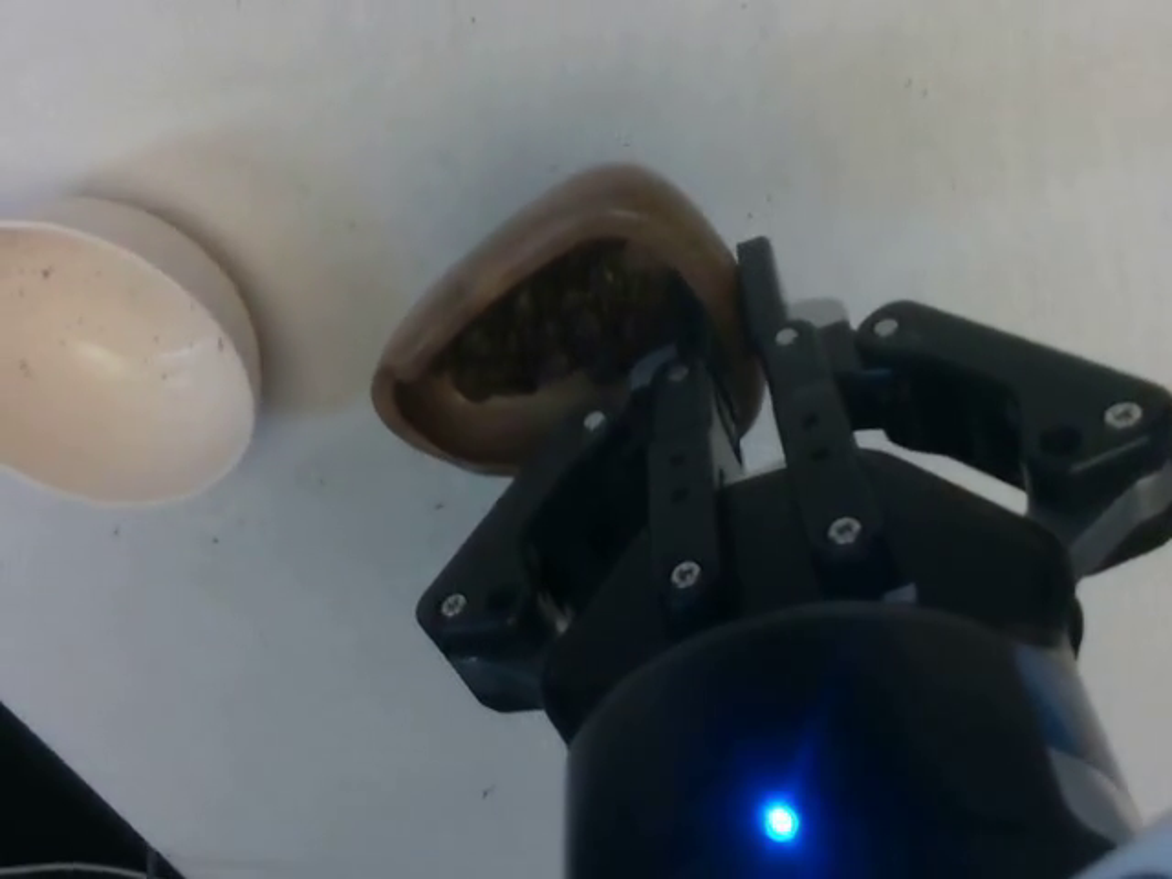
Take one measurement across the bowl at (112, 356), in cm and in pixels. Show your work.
Physical size ≈ 11.0 cm
Edges: (130, 206), (130, 504)
Size in pixels = 504 - 206 = 298 px
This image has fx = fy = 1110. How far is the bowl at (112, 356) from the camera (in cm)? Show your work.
Distance from the camera = focal length × physical size / size in pixels = 1110 × 11.0 / 298 = 41.0 cm
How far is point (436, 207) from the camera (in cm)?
39.0
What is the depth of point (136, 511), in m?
0.501
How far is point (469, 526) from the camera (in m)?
0.490
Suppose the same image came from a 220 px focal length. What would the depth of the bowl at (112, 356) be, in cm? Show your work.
Distance from the camera = focal length × physical size / size in pixels = 220 × 11.0 / 298 = 8.1 cm
